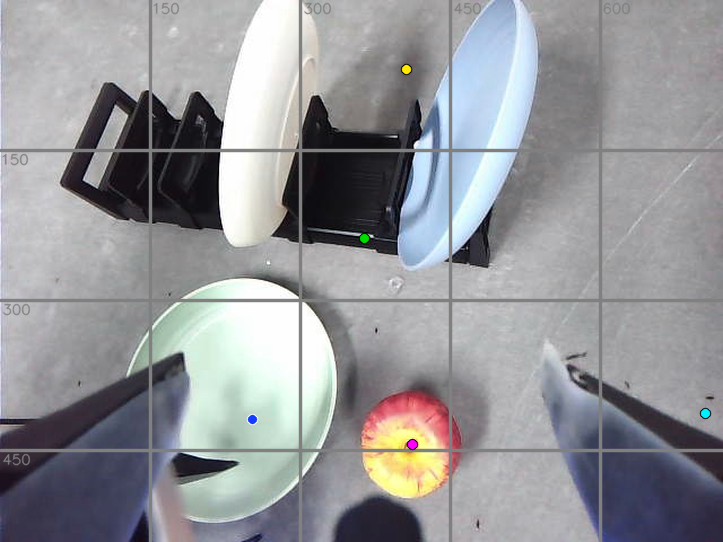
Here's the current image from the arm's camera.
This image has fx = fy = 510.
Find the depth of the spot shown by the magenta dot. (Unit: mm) Approx. 343 millimeters
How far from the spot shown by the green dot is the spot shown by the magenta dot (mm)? Approx. 184 millimeters
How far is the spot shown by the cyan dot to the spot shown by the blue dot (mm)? Approx. 347 millimeters
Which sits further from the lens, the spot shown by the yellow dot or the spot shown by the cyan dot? The spot shown by the yellow dot
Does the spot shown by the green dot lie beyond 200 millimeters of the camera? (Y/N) Y
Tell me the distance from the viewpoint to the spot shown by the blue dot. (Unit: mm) Approx. 441 millimeters
